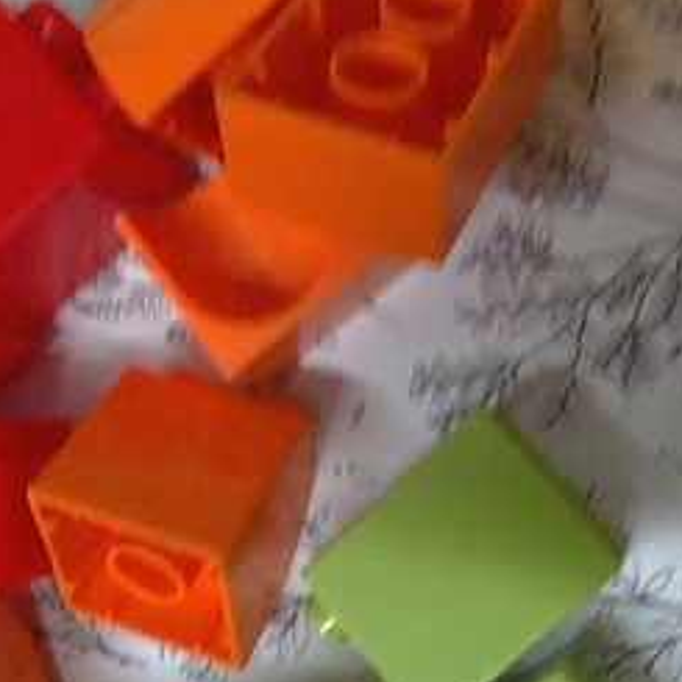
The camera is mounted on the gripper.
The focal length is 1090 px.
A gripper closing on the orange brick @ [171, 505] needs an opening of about 3.9 cm.
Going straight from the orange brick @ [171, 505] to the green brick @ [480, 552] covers 4.5 cm.
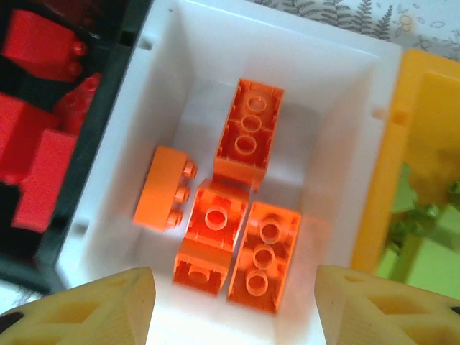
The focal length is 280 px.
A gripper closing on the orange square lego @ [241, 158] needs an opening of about 3.1 cm.
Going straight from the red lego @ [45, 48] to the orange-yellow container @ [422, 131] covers 25.3 cm.
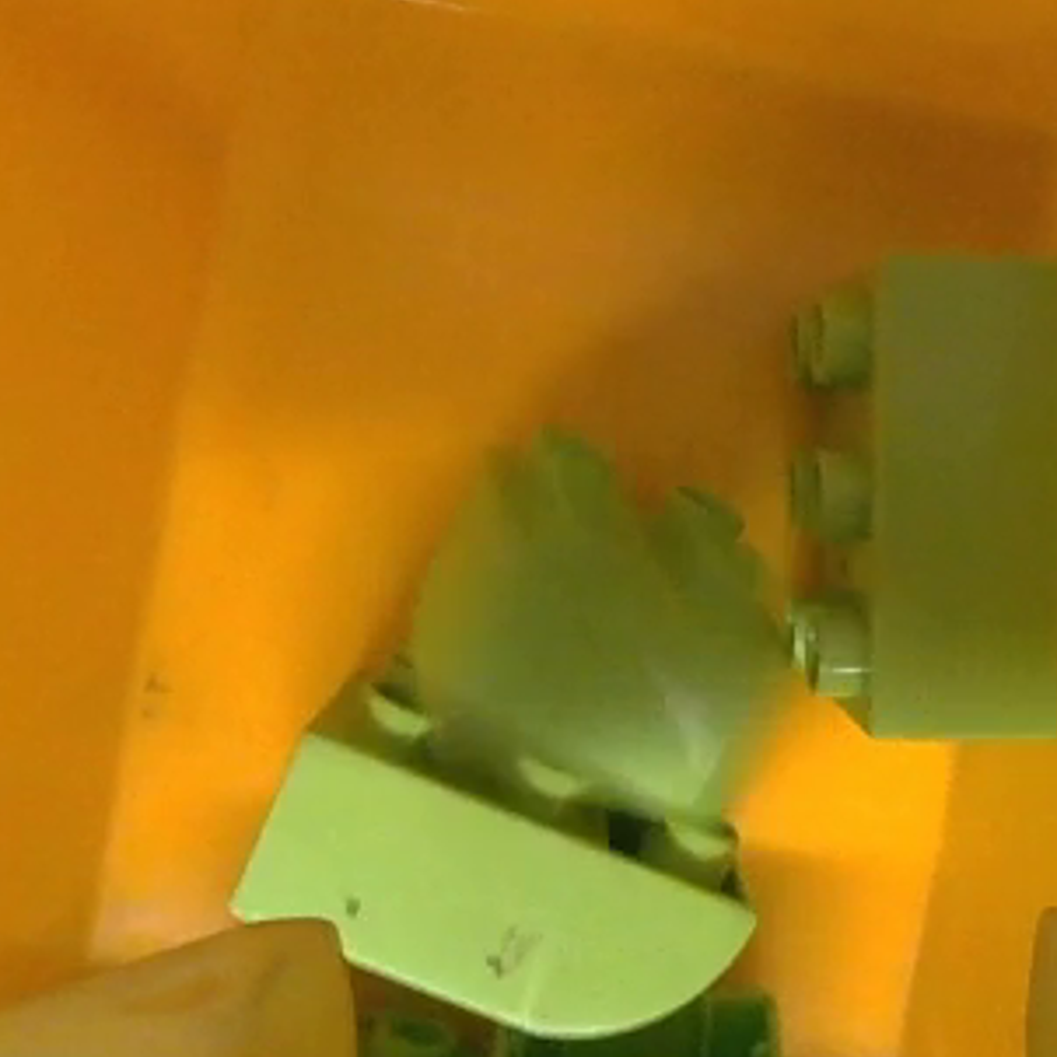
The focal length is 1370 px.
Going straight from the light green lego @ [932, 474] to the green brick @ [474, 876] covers 5.8 cm.
